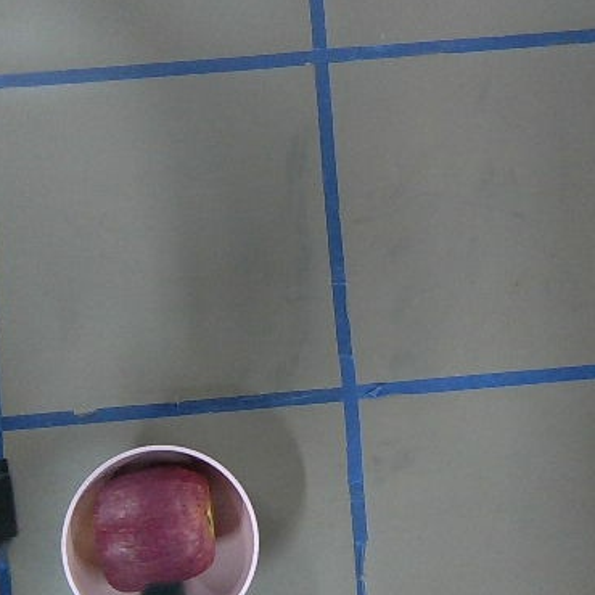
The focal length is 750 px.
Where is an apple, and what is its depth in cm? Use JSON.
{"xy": [151, 510], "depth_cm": 45.1}
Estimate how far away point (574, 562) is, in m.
0.512
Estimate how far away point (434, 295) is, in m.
0.520
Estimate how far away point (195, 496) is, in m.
0.464
